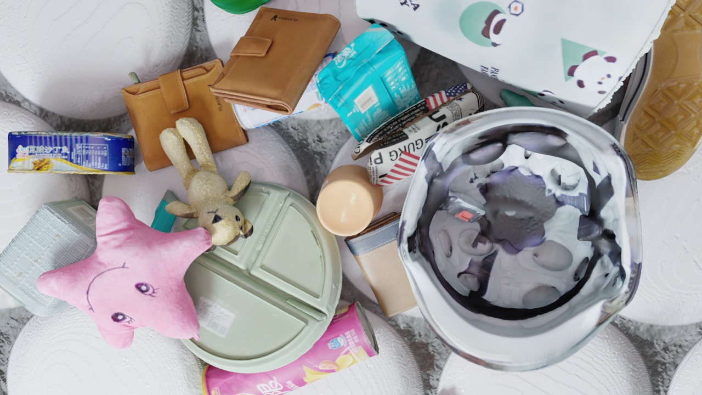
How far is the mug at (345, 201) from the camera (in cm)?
56.6
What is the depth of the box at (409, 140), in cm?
56.0
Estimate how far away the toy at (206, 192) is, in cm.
57.8
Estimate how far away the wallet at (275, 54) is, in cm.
56.4
